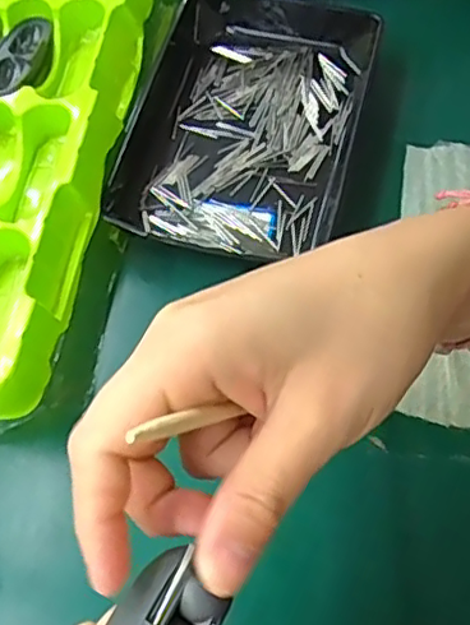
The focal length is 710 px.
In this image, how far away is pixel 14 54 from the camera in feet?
1.281

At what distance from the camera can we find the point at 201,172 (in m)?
0.403

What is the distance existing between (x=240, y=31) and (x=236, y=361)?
0.320m

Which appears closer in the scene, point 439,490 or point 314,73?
point 439,490

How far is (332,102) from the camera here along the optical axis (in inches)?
16.79

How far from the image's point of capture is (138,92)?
1.317 feet

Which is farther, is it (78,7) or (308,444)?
(78,7)

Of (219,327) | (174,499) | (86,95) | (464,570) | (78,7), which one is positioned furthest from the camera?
(78,7)

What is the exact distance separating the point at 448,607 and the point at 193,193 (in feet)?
0.807

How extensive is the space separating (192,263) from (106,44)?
12.7cm

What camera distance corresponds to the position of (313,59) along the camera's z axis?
1.438 ft

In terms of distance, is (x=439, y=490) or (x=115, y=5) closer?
(x=439, y=490)

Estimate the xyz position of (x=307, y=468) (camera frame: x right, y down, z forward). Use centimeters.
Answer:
(1.9, 4.1, 18.8)

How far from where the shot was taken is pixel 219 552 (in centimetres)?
18.5

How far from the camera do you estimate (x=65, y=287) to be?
340mm

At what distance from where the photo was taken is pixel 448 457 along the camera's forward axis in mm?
330

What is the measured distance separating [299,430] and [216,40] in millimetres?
327

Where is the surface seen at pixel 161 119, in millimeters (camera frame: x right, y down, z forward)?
(-43, -113, 416)

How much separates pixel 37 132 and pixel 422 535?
27.4 cm

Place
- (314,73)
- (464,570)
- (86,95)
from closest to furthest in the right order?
1. (464,570)
2. (86,95)
3. (314,73)

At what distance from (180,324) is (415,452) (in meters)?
0.185

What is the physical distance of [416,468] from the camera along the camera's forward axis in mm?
330

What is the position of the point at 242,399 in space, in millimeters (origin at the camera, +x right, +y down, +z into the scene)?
(2, 24, 194)
